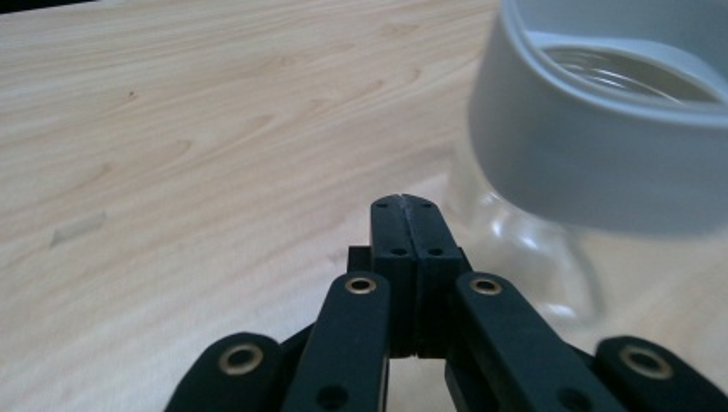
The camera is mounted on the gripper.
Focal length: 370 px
Operator: Where along the depth axis is the point at x=351, y=316, counting from the camera?
Robot: about 6.4 cm
Operator: Between the point at x=412, y=332 and the point at x=323, y=364, which is at greater depth?
Robot: the point at x=412, y=332
Operator: Given 4 cm, is the point at x=471, y=292 nearer the camera than that? (Y/N)
Robot: N
Operator: What's the camera depth reading for the point at x=644, y=364?
Robot: about 5.6 cm
